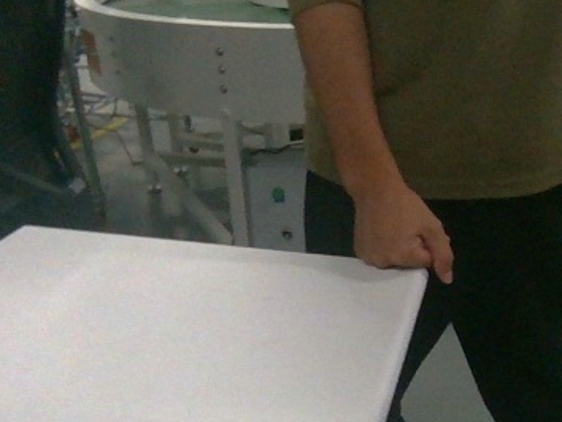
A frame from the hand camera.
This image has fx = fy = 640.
pixel 273,314 camera depth (inches)	23.8
pixel 310,405 depth (from camera) (inches)	19.3
depth at pixel 554,76 (inches)	27.4
pixel 551,111 camera range (inches)	28.0
pixel 15,248 behind pixel 245,346 (depth) (inches)	8.5
pixel 153,330 depth (inches)	23.9
